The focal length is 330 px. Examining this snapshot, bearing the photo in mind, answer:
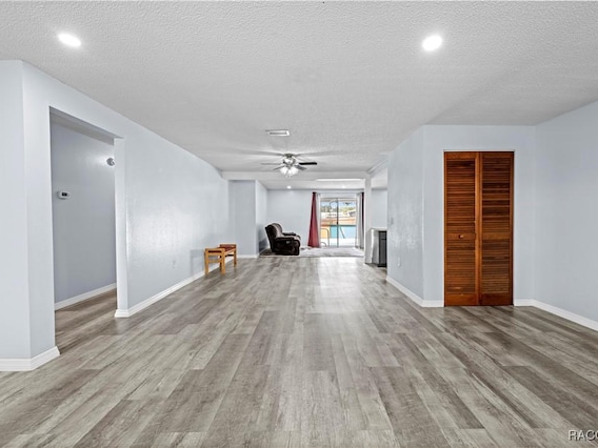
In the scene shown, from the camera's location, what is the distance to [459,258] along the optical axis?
4209 mm

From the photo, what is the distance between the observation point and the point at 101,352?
289cm

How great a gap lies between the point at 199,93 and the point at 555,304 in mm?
4640

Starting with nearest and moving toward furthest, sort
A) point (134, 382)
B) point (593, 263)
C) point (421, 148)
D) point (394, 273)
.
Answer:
point (134, 382) < point (593, 263) < point (421, 148) < point (394, 273)

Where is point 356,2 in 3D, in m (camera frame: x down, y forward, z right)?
(-1.22, 1.79, 0.32)

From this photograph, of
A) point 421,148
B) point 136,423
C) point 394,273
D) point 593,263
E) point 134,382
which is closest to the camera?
point 136,423

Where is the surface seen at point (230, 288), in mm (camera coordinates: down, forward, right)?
(1077, 5494, -1137)

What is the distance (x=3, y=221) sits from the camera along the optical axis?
258 centimetres

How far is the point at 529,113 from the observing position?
365 cm

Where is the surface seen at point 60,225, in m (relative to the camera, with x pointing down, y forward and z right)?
(0.02, 4.46, -3.15)

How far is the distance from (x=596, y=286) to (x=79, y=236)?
6381 mm

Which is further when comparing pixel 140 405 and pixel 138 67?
pixel 138 67

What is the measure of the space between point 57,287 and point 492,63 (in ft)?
17.7

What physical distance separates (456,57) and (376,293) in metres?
3.46

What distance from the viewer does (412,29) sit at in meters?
2.02

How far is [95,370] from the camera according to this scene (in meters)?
2.55

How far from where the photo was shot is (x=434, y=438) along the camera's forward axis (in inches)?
66.1

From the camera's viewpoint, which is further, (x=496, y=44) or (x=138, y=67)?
(x=138, y=67)

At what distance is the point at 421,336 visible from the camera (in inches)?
124

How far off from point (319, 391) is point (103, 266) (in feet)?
14.7

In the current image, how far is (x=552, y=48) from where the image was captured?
2.23 m

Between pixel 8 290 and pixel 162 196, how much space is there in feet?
8.19

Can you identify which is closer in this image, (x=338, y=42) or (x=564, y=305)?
(x=338, y=42)
